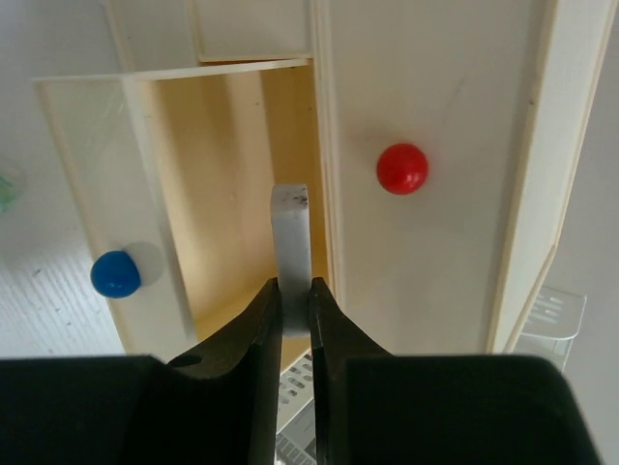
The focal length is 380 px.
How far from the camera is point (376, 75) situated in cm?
13.8

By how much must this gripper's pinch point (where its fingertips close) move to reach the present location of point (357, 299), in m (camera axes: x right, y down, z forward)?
(0.029, 0.014, 0.048)

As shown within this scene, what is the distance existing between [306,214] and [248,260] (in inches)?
5.43

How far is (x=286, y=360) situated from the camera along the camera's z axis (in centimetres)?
20.0

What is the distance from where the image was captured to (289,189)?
5.09 inches

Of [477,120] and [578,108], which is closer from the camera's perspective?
[477,120]

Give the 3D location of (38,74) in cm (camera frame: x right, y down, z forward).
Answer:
(-15.1, -8.9, 20.9)

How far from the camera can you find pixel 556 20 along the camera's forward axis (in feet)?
0.337

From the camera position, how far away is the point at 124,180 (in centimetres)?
12.2

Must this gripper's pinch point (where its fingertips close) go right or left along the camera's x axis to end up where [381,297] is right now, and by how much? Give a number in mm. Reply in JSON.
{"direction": "right", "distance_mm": 39}

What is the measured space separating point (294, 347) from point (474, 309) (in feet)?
0.330

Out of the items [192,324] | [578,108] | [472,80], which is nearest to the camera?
[472,80]

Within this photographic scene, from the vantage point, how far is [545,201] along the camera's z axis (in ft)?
0.588

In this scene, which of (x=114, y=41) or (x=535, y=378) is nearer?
(x=535, y=378)

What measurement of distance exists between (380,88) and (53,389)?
135mm

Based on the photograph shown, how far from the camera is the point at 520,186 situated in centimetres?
12.5

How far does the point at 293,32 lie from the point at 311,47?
0.011 metres

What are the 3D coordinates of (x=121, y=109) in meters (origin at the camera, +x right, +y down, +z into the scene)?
(-0.053, -0.035, 0.106)

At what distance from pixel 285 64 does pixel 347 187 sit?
57 millimetres

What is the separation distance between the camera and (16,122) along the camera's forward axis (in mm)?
207

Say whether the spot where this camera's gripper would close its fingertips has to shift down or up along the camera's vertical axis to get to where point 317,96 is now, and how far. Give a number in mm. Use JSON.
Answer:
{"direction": "up", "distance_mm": 76}

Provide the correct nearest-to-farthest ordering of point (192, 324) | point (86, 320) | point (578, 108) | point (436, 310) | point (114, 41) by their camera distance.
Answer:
1. point (192, 324)
2. point (436, 310)
3. point (578, 108)
4. point (114, 41)
5. point (86, 320)

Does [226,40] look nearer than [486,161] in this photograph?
No

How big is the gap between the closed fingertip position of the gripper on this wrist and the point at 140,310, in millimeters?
71

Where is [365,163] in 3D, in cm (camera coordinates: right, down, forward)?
(2.2, -3.0, 15.8)

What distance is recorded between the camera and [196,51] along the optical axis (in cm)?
19.2

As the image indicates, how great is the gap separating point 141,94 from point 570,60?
148 mm
